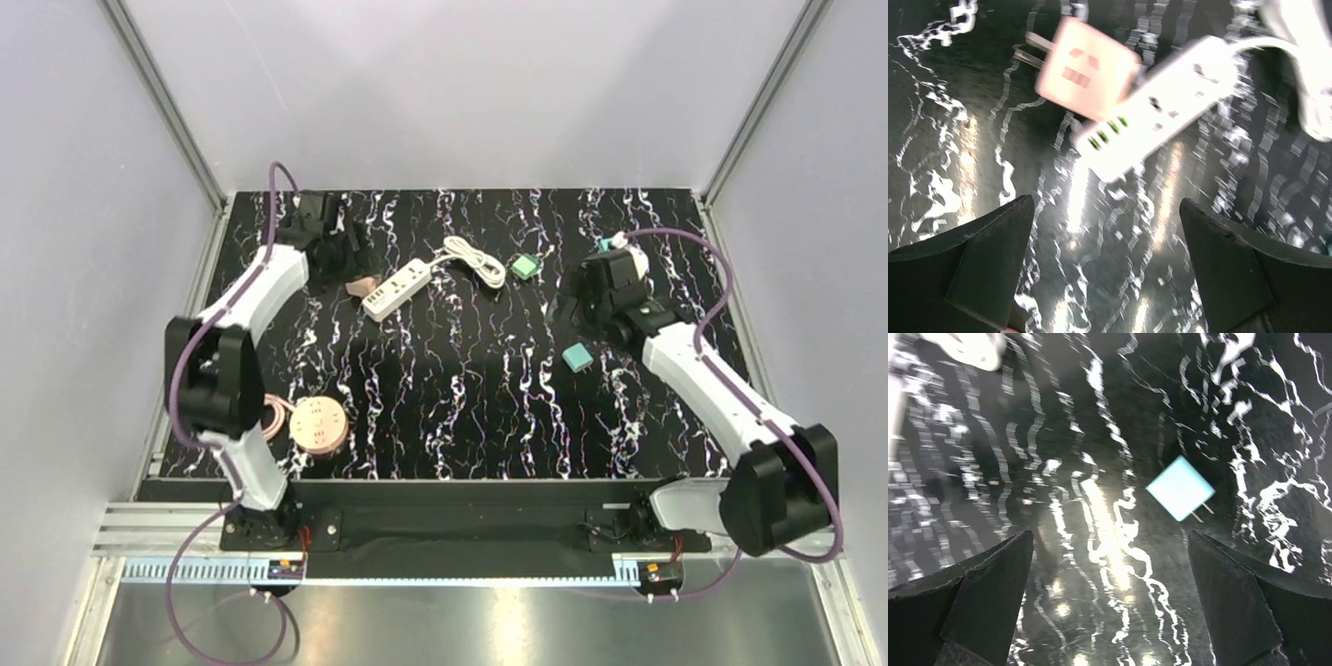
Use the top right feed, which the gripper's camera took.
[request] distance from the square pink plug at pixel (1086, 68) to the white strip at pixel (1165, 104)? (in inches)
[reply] About 3.3 inches apart.
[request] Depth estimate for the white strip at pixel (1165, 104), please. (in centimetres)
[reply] The depth is 23.7 centimetres.
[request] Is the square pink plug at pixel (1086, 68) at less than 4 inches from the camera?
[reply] no
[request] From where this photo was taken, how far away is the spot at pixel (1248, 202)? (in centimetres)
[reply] 33.2 centimetres.
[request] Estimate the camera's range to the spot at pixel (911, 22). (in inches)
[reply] Roughly 7.8 inches from the viewpoint.
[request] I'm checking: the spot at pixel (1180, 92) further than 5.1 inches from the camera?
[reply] yes
